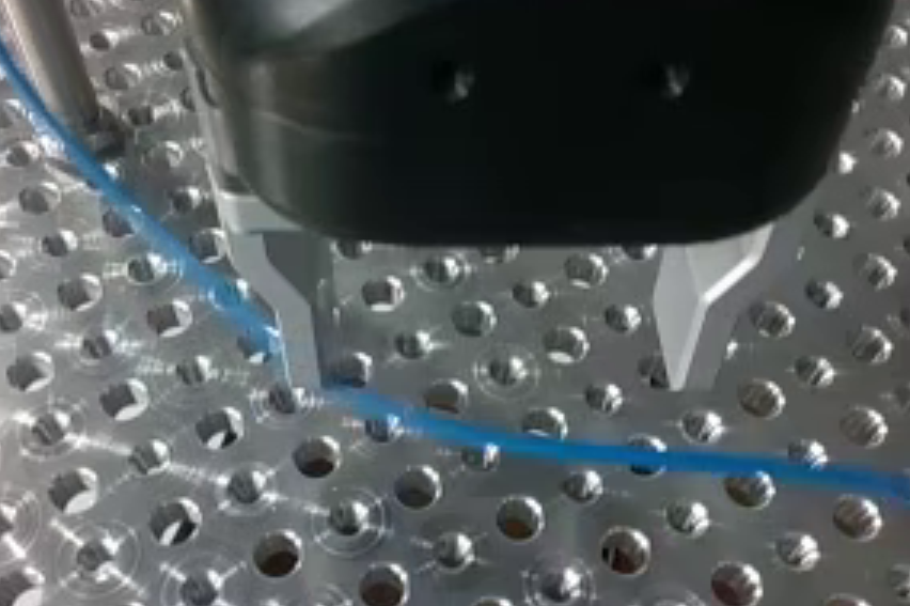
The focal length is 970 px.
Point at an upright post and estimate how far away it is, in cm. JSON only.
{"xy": [33, 17], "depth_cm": 19.4}
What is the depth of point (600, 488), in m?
0.19
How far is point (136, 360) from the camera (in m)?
0.20
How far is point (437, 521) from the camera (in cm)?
18.1
